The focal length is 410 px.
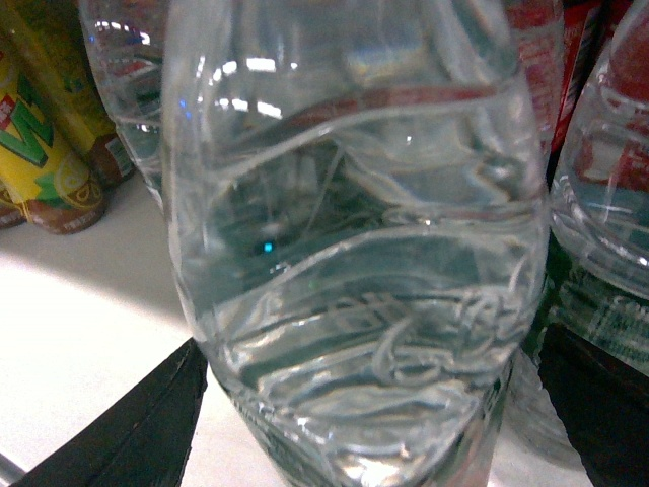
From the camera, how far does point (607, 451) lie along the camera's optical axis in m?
0.079

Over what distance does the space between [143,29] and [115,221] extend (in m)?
0.253

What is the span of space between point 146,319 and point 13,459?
10.0 cm

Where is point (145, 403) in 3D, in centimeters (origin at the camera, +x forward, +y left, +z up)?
(7.5, 3.5, -2.8)

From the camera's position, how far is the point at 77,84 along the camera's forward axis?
348mm

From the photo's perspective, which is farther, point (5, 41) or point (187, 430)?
point (5, 41)

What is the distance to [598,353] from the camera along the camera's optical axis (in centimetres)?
8.1

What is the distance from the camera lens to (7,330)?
28.8 cm

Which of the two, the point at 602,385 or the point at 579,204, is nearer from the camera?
the point at 602,385

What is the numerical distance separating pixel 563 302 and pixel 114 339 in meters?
0.265

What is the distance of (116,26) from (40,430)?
217 millimetres

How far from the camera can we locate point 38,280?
1.062 ft

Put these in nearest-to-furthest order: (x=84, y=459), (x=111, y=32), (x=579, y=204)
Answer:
1. (x=84, y=459)
2. (x=579, y=204)
3. (x=111, y=32)

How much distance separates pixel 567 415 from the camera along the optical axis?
89 millimetres

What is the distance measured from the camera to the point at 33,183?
0.321 metres

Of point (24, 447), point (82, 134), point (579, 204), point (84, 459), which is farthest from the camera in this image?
point (82, 134)

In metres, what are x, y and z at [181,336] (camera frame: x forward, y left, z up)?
(0.261, 0.098, -0.054)

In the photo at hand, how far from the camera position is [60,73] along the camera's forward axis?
33.2cm

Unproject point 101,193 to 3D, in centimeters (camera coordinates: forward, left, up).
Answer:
(37.1, 21.4, 5.5)

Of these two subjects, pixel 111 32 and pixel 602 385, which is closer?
pixel 602 385

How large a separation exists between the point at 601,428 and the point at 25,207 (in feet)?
1.334

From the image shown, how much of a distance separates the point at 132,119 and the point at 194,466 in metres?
0.167

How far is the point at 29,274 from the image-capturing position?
330 mm
